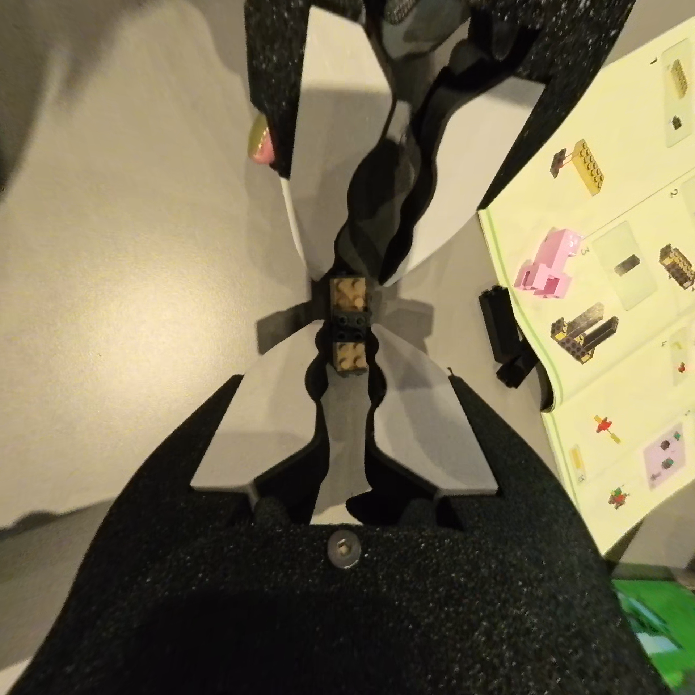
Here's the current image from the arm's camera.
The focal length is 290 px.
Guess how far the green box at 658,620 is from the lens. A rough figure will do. 274 millimetres
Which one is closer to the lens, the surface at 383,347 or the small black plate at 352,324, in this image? the surface at 383,347
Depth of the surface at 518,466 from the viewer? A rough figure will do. 68 millimetres
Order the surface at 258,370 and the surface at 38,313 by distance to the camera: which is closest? the surface at 258,370
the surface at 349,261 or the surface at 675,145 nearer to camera the surface at 349,261
